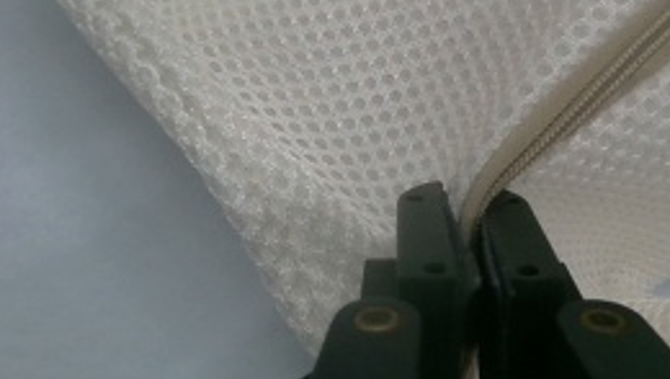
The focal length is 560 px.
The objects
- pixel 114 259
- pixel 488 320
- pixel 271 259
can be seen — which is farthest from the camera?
pixel 114 259

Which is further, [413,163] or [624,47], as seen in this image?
[413,163]

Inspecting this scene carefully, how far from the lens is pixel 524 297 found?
0.237 ft

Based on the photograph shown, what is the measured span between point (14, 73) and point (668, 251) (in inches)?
6.71

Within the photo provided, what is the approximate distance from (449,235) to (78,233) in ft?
0.290

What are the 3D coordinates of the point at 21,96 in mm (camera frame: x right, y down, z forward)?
(-72, -22, 140)

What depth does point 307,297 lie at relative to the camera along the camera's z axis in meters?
0.106

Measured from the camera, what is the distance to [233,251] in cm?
14.1

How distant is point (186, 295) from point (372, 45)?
72 mm

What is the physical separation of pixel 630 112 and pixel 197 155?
0.080 m

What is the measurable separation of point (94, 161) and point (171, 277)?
3.3 cm

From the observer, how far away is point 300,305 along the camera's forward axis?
0.107m

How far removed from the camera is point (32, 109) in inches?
5.50

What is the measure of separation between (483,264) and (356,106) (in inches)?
2.18

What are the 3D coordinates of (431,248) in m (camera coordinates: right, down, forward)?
(0.015, 0.009, 0.083)

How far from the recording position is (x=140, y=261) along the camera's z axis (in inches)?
5.29

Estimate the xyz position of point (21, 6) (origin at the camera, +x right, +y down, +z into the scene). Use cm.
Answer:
(-7.6, -4.5, 14.8)

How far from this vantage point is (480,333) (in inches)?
3.31

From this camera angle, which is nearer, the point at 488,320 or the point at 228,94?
the point at 488,320

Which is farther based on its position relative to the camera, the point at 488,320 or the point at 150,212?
the point at 150,212

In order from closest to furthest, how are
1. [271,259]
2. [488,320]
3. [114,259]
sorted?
1. [488,320]
2. [271,259]
3. [114,259]

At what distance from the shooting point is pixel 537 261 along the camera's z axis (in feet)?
0.249

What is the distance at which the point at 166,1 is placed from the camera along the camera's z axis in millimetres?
136
